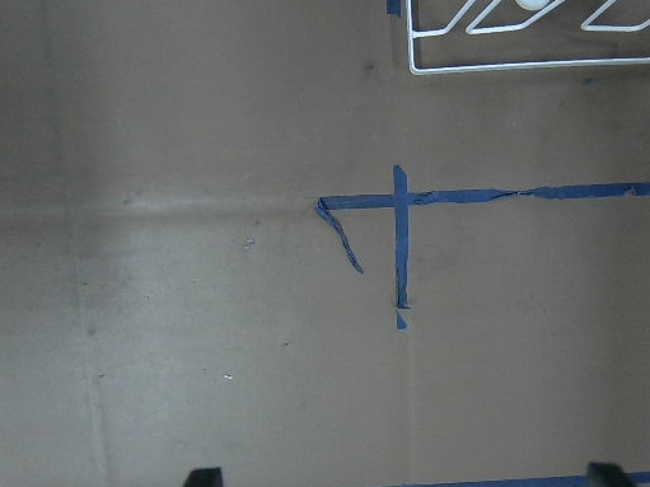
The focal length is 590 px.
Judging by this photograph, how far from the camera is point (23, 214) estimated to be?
46.1 cm

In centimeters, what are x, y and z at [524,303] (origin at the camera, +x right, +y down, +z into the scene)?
(15.9, 4.7, 46.1)

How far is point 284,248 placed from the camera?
46.0 centimetres

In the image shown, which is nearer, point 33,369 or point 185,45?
point 185,45

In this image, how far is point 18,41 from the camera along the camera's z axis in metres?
0.446

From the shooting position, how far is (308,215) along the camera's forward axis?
45.7 cm

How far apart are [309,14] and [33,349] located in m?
0.332

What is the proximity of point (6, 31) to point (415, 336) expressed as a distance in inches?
14.90

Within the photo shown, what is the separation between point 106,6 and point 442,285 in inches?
12.71

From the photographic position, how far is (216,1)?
441mm

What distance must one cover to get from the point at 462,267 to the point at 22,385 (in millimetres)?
360

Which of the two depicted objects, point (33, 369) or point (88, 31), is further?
point (33, 369)

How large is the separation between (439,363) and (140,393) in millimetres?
240

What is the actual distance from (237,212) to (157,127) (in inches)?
3.37

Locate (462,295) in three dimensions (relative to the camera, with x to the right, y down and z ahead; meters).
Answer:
(0.109, 0.041, 0.461)

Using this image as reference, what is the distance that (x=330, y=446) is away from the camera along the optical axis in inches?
18.80

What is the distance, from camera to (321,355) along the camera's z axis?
0.469 m

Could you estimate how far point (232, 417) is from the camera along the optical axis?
0.476 meters

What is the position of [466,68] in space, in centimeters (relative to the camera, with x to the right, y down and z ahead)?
(10.5, -13.0, 43.9)

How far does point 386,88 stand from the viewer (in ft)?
1.460
